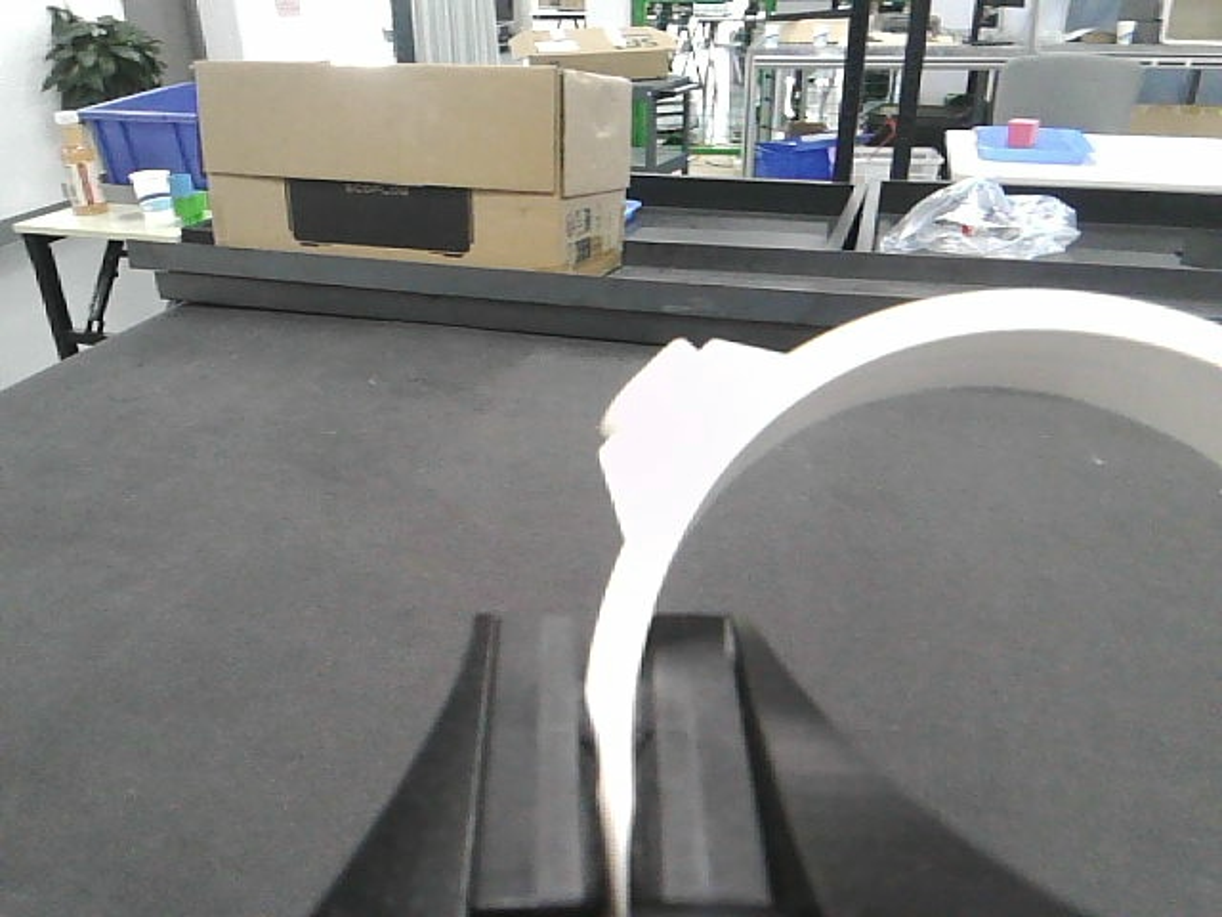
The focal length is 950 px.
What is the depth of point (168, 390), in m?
0.992
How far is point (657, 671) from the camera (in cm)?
10.0
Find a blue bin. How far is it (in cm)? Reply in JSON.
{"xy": [140, 119], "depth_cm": 184.5}
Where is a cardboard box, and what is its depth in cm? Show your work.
Location: (413, 165)
Endpoints: (201, 143), (629, 175)
Apparent size = sqrt((629 - 201)^2 + (175 - 143)^2) = 429 px
Physical size: about 52.3 cm
Distance from the camera = focal length * physical size / apparent size = 950 * 52.3 / 429 = 115.8 cm
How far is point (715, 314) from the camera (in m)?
1.025
